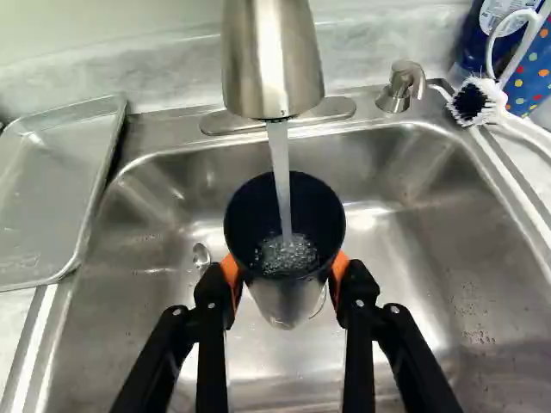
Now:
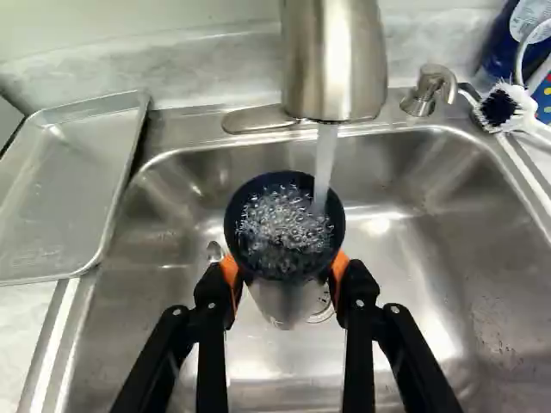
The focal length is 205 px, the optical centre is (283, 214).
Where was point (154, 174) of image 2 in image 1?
[133, 178]
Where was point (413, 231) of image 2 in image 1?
[395, 226]
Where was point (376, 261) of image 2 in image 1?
[361, 257]
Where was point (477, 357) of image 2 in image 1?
[460, 348]
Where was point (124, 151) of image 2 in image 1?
[101, 156]
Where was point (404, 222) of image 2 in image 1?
[386, 217]
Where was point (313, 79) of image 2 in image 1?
[249, 79]
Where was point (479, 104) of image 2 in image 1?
[452, 99]
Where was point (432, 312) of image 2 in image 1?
[417, 306]
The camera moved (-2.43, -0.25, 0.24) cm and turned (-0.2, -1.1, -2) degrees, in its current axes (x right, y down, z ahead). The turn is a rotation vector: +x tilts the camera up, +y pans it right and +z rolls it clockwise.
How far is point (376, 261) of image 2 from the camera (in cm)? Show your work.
Same point in image 1: (361, 257)
Lens distortion: small
With the camera's turn undone = (361, 257) rotated by (0.2, 1.1, 2) degrees = (364, 259)
Shift in x = 364 − 376 = -12 px
Pixels from centre = 364 − 283 = 81 px
Depth = (focal length × move right − pixels from centre × move ahead) ÷ shift = (205 × (-2.43) − 81 × 0.24) ÷ (-12) = (-498.15 − 19.44) ÷ (-12) = -517.59 ÷ (-12) = 43.1 cm
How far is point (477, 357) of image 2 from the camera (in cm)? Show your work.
Same point in image 1: (460, 348)
Lens distortion: too large to triangulate
Estimated depth ≈ 31.5 cm
